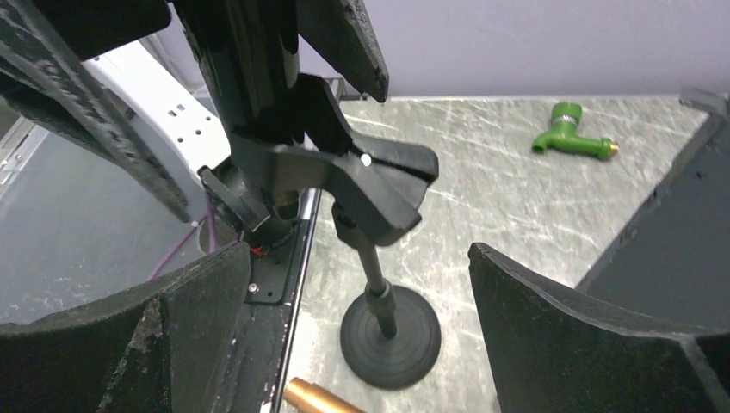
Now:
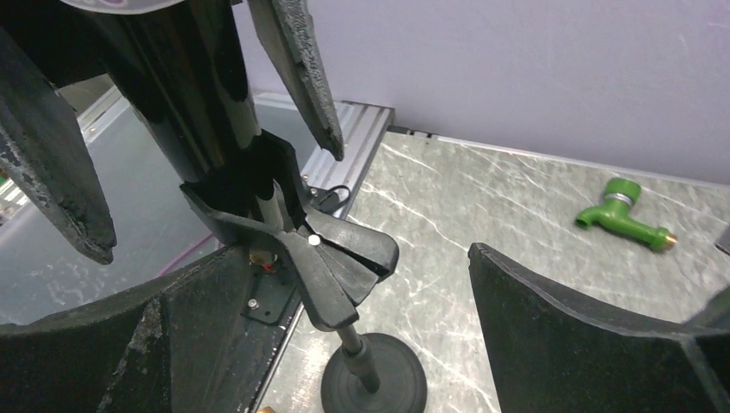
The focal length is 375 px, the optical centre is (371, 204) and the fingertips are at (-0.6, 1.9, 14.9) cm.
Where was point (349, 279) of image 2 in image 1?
[405, 188]
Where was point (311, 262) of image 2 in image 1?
[370, 179]
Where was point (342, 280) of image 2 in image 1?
[399, 190]
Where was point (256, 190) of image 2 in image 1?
[294, 130]
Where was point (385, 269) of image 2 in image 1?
[431, 175]
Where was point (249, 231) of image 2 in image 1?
[302, 163]
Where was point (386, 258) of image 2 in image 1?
[429, 165]
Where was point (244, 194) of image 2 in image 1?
[286, 134]
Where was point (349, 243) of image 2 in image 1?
[396, 159]
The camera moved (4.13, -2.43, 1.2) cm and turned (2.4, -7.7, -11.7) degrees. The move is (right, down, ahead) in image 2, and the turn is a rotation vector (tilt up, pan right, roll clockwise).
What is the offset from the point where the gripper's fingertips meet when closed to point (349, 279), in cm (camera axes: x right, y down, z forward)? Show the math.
In image 1: (405, 188)
Lens distortion: small
With the camera's turn undone = (405, 188) rotated by (-2.4, 7.7, 11.7) degrees = (457, 216)
Parallax in x = 457 - 349 = 108 px
Pixels from centre = 457 - 371 = 86 px
Depth = (focal length * move right - pixels from centre * move ahead) / parallax = (375 * 4.13 - 86 * 1.2) / 108 = (1548.75 - 103.2) / 108 = 1445.55 / 108 = 13.4 cm
Right of the camera = (x - centre x) * depth / focal length = (349 - 371) * 13.4 / 375 = -0.8 cm
Down from the camera = (y - centre y) * depth / focal length = (279 - 204) * 13.4 / 375 = 2.7 cm
From the fingertips = (right, down, depth) - fingertips = (-0.8, 2.7, 13.4) - (-0.6, 1.9, 14.9) = (-0.2, 0.8, -1.5) cm
Between the fingers? yes
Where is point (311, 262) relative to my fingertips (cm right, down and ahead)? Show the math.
In image 1: (370, 179)
Lens distortion: small
With the camera's turn undone = (370, 179) rotated by (-2.4, 7.7, 11.7) degrees = (424, 200)
Parallax in x = 424 - 311 = 113 px
Pixels from centre = 424 - 371 = 53 px
Depth = (focal length * move right - pixels from centre * move ahead) / parallax = (375 * 4.13 - 53 * 1.2) / 113 = (1548.75 - 63.6) / 113 = 1485.15 / 113 = 13.1 cm
Right of the camera = (x - centre x) * depth / focal length = (311 - 371) * 13.1 / 375 = -2.1 cm
Down from the camera = (y - centre y) * depth / focal length = (262 - 204) * 13.1 / 375 = 2.0 cm
From the fingertips = (right, down, depth) - fingertips = (-2.1, 2.0, 13.1) - (-0.6, 1.9, 14.9) = (-1.5, 0.1, -1.8) cm
Between the fingers? maybe
